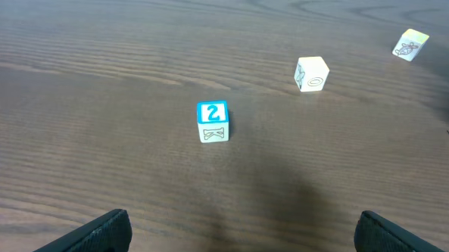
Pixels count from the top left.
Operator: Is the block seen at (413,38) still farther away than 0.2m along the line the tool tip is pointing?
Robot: yes
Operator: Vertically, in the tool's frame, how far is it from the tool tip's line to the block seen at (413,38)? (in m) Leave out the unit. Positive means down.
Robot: -0.045
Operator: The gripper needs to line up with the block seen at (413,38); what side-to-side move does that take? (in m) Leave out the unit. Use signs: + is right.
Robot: 0.244
